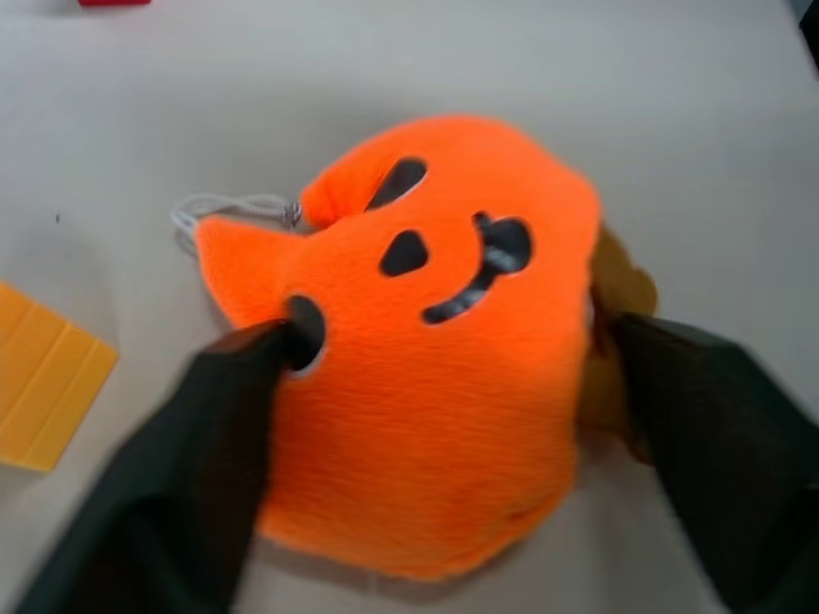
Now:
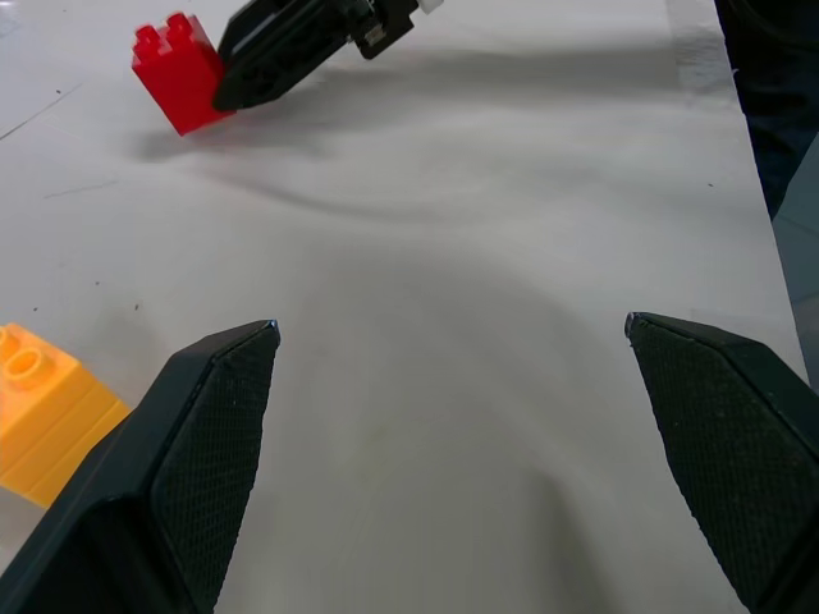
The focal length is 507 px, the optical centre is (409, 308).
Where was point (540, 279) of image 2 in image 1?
[542, 99]
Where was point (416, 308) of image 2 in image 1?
hidden
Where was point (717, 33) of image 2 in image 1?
out of view
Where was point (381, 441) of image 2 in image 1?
hidden
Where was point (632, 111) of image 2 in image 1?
out of view
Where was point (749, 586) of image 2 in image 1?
on the gripper
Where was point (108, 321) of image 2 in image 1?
[34, 240]
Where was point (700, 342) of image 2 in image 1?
on the gripper
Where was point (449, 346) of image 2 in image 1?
hidden
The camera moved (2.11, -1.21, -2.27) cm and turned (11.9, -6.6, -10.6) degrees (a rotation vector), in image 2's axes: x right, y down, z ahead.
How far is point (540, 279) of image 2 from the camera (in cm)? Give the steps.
In image 1: (542, 99)
Lens distortion: small
Corrected for the turn = (542, 99) rotated by (-11.9, 6.6, 10.6) degrees = (624, 240)
Disparity in x = 624 − 540 = 84 px
Pixels from centre = 624 − 409 = 215 px
Depth = (focal length × move right − pixels from centre × move ahead) / disparity = (507 × 2.11 − 215 × (-2.27)) / 84 = (1069.77 − (-488.05)) / 84 = 1557.82 / 84 = 18.5 cm
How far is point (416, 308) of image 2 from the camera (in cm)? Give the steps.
In image 1: hidden, so can't triangulate
Estimated depth ≈ 18.1 cm
